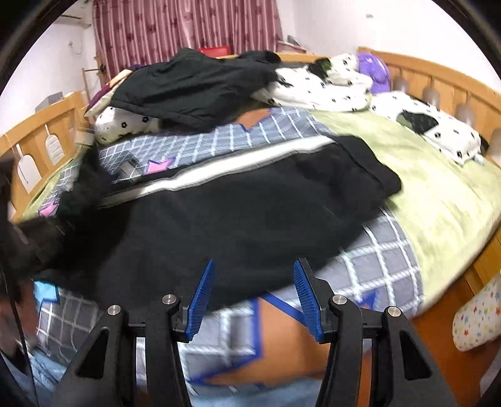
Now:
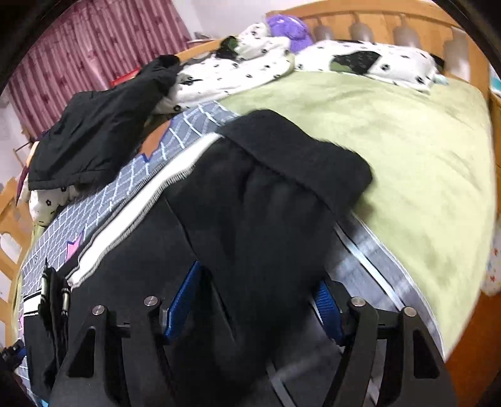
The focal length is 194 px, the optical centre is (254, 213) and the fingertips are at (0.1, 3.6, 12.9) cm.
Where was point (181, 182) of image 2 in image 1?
[305, 156]
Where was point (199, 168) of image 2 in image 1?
[320, 153]
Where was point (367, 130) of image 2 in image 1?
[406, 173]
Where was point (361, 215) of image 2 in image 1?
[390, 206]
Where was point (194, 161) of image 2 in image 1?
[316, 148]
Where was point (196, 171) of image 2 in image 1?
[317, 154]
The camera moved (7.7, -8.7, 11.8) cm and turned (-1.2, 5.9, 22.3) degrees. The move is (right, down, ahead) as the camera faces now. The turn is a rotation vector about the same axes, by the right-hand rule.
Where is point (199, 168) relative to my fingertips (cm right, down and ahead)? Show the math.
Same point in image 1: (320, 153)
Lens distortion: too large to triangulate
Depth ≈ 15.7 cm
Right of the camera ≈ -4.7 cm
Down from the camera ≈ -3.8 cm
From the fingertips = (right, down, depth) − fingertips = (-4.7, -3.8, 15.7) − (0.1, 3.6, 12.9) = (-4.8, -7.4, 2.8) cm
Would closing now pinch that exact spot? no
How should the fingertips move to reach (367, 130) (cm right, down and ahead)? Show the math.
Same point in image 1: (406, 173)
Lens distortion: too large to triangulate
Depth ≈ 21.0 cm
Right of the camera ≈ 15.2 cm
Down from the camera ≈ -11.2 cm
From the fingertips = (right, down, depth) − fingertips = (15.2, -11.2, 21.0) − (0.1, 3.6, 12.9) = (15.1, -14.8, 8.1) cm
Would closing now pinch that exact spot? no
